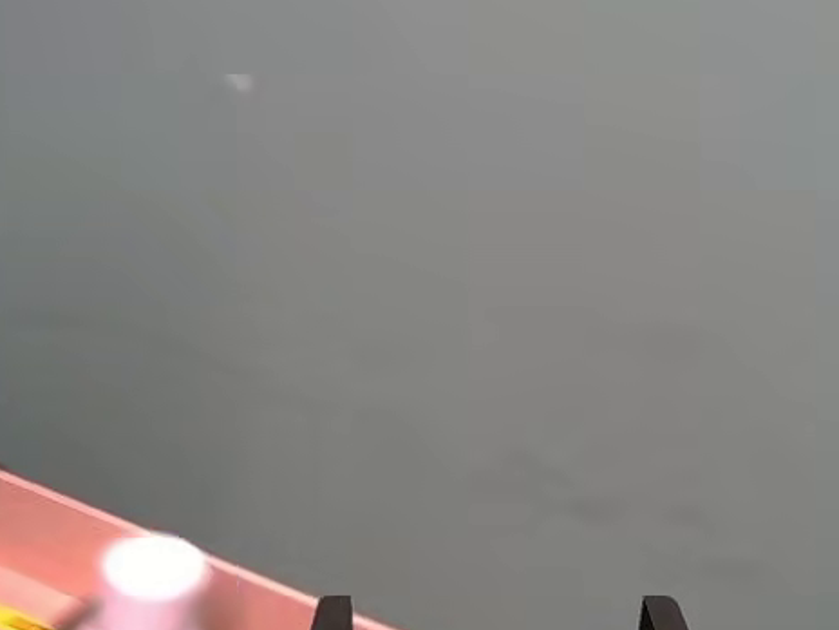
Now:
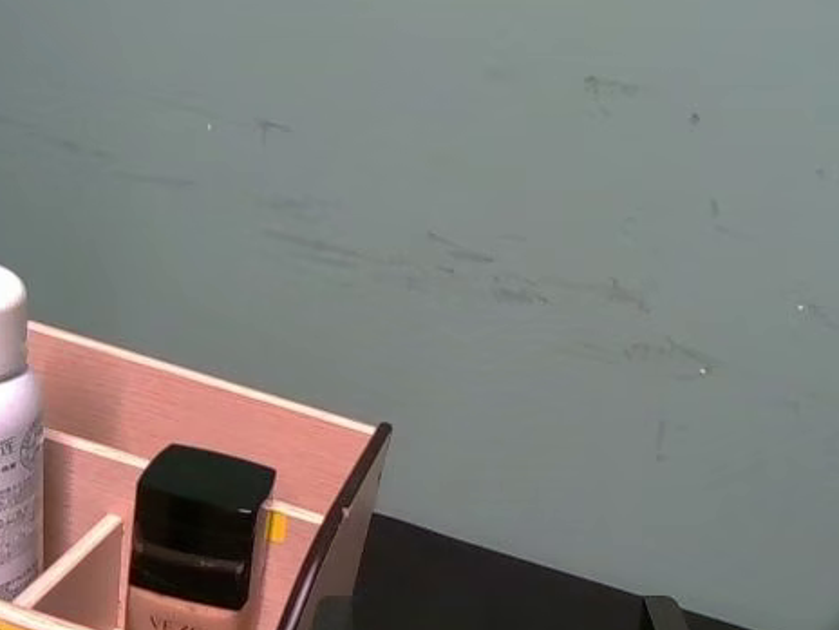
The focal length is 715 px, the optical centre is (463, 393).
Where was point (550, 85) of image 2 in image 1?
[623, 338]
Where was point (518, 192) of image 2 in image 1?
[591, 424]
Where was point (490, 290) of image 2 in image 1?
[563, 505]
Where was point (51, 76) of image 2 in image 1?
[196, 306]
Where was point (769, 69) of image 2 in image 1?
[818, 336]
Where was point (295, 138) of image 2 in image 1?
[397, 367]
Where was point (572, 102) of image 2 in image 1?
[642, 353]
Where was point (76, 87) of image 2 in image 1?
[216, 315]
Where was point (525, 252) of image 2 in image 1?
[596, 475]
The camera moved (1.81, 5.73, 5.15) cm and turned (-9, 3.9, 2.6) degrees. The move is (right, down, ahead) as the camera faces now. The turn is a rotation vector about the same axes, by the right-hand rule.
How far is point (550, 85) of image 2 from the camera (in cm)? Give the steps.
Same point in image 1: (623, 338)
Lens distortion: small
With the camera's turn undone = (623, 338) rotated by (9, -3.9, -2.6) degrees = (571, 218)
Shift in y = 218 − 85 = 133 px
Pixels from centre = 218 − 393 = -175 px
Depth = (focal length × move down − pixels from centre × move ahead) ÷ shift = (715 × 5.73 − (-175) × 5.15) ÷ 133 = (4096.95 − (-901.25)) ÷ 133 = 4998.2 ÷ 133 = 37.6 cm
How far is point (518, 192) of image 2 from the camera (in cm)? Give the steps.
Same point in image 1: (591, 424)
Lens distortion: small
With the camera's turn undone = (591, 424) rotated by (9, -3.9, -2.6) degrees = (541, 307)
Shift in y = 307 − 192 = 115 px
Pixels from centre = 307 − 393 = -86 px
Depth = (focal length × move down − pixels from centre × move ahead) ÷ shift = (715 × 5.73 − (-86) × 5.15) ÷ 115 = (4096.95 − (-442.9)) ÷ 115 = 4539.85 ÷ 115 = 39.5 cm
